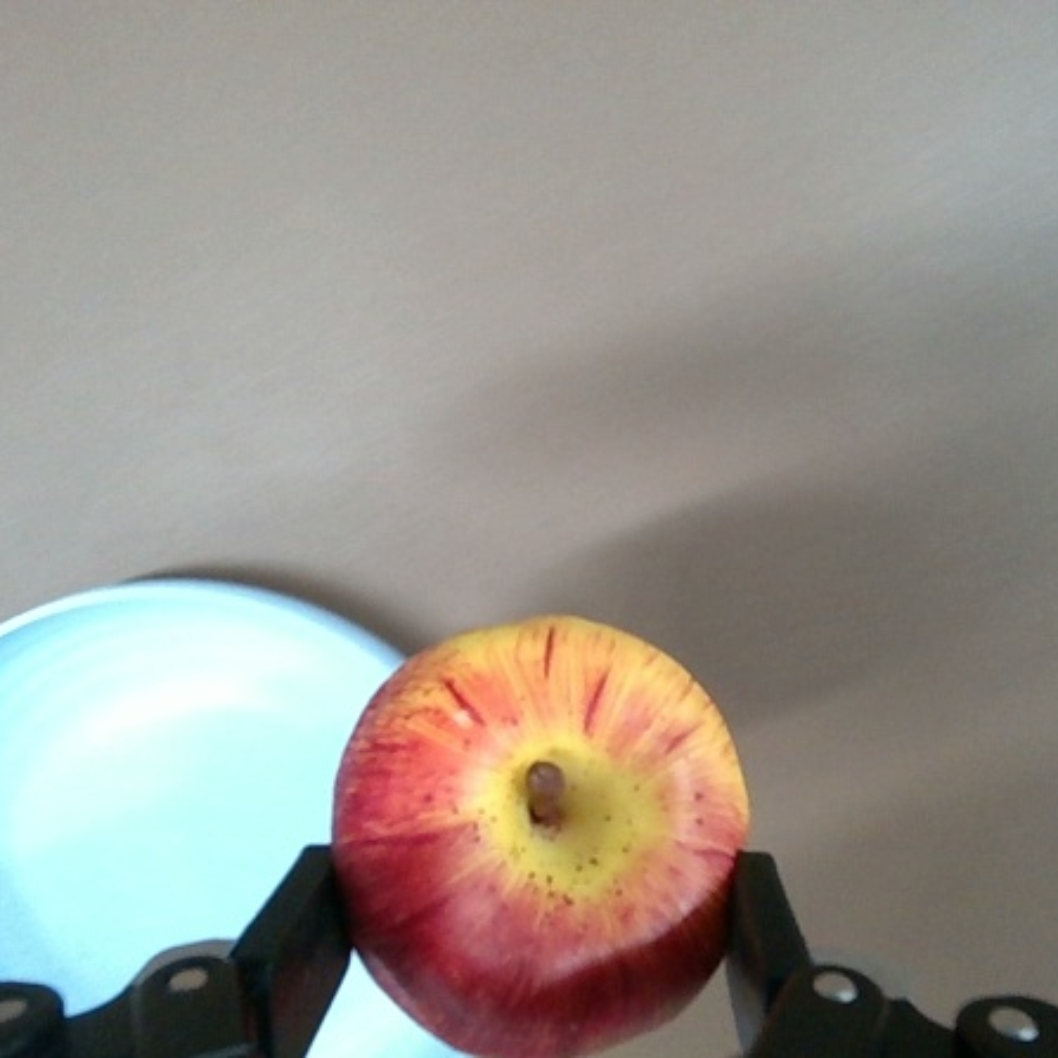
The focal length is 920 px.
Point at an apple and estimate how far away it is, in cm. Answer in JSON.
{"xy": [543, 836], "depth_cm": 13.7}
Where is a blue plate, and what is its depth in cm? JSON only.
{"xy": [46, 805], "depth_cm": 28.7}
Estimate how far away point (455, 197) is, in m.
0.270
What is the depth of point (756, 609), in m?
0.297
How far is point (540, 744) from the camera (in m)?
0.139
